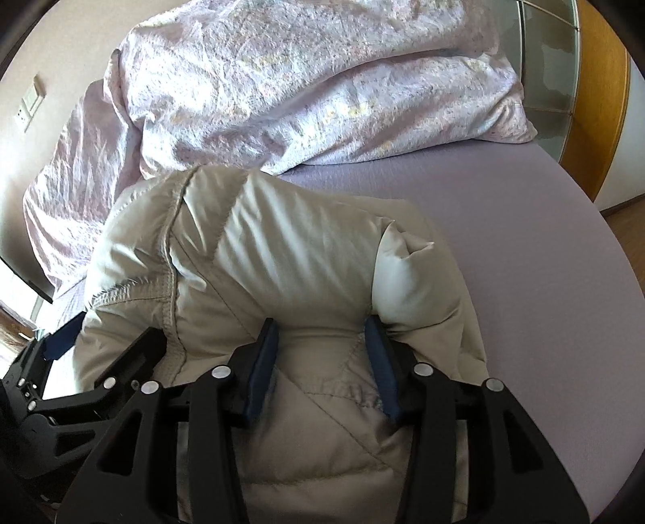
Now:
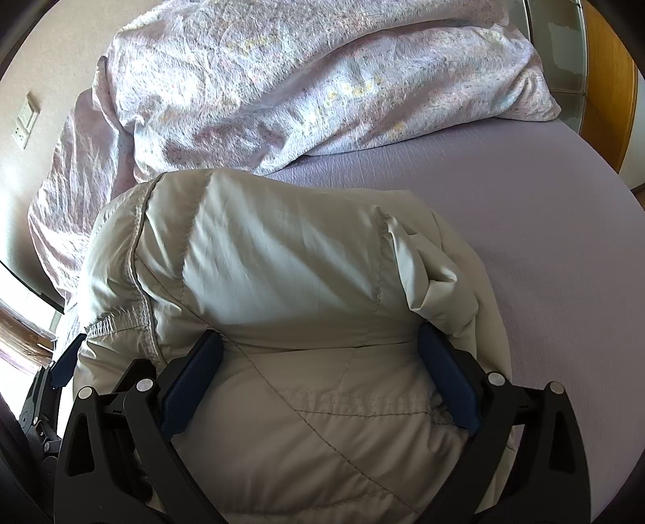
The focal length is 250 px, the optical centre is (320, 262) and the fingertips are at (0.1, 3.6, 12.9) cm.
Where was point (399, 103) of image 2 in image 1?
[388, 125]
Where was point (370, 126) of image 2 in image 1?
[361, 144]
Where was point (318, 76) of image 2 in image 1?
[319, 95]
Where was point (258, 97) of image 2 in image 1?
[266, 110]
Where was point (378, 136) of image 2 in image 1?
[367, 152]
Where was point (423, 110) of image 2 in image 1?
[408, 131]
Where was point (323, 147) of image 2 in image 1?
[319, 158]
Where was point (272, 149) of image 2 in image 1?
[273, 156]
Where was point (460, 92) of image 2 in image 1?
[442, 117]
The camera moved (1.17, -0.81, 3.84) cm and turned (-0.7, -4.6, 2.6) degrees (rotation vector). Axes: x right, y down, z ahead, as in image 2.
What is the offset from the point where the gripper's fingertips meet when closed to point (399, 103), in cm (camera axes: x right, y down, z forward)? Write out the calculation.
Same point in image 1: (388, 125)
Lens distortion: too large to triangulate
Depth ≈ 19.5 cm
Right of the camera ≈ 7.5 cm
Down from the camera ≈ -15.2 cm
From the fingertips = (right, down, depth) - fingertips = (7.5, -15.2, 19.5) - (0.1, 3.6, 12.9) = (7.4, -18.8, 6.6) cm
Between the fingers? no
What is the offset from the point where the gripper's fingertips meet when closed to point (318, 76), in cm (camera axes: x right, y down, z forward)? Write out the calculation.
Same point in image 1: (319, 95)
Lens distortion: too large to triangulate
Depth ≈ 19.8 cm
Right of the camera ≈ -0.2 cm
Down from the camera ≈ -18.5 cm
From the fingertips = (right, down, depth) - fingertips = (-0.2, -18.5, 19.8) - (0.1, 3.6, 12.9) = (-0.3, -22.1, 6.9) cm
Between the fingers? no
